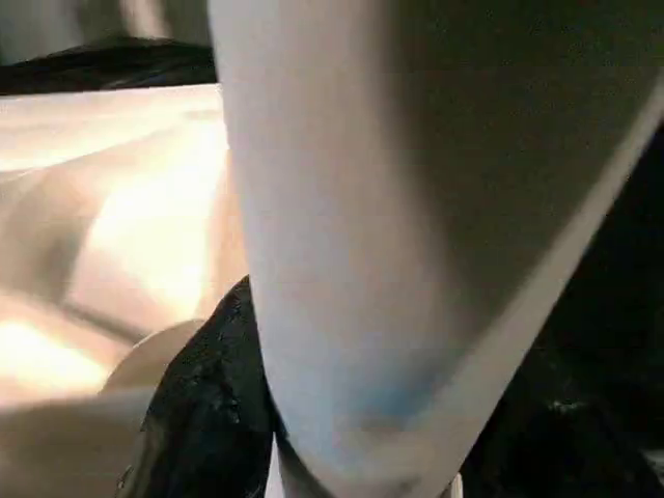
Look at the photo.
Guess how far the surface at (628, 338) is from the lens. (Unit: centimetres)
22.9 cm
